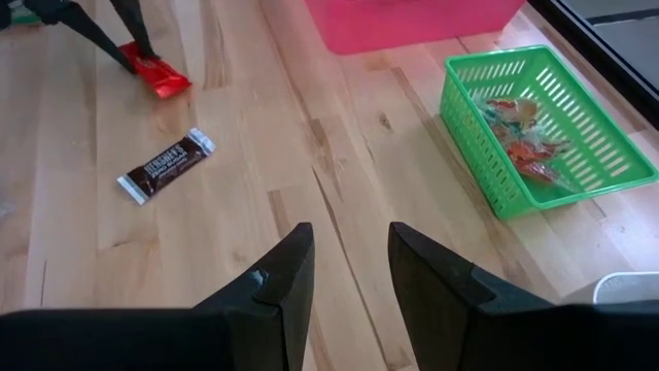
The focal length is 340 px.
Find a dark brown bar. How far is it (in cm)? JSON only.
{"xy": [165, 164], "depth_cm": 27.8}
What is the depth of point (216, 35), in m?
0.373
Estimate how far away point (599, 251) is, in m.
0.274
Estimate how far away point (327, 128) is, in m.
0.318
